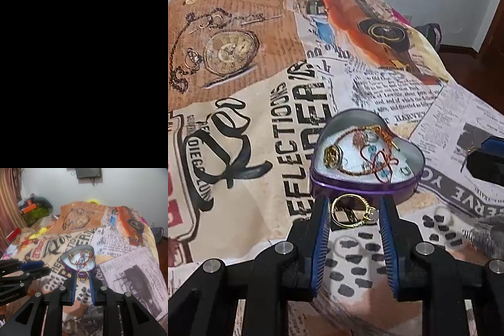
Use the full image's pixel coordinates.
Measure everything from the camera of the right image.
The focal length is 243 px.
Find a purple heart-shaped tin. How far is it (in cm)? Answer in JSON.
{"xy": [367, 160], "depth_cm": 21.1}
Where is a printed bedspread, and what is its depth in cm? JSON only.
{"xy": [229, 132], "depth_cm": 25.5}
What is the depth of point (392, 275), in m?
0.071
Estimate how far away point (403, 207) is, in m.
0.204
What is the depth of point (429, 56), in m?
0.640
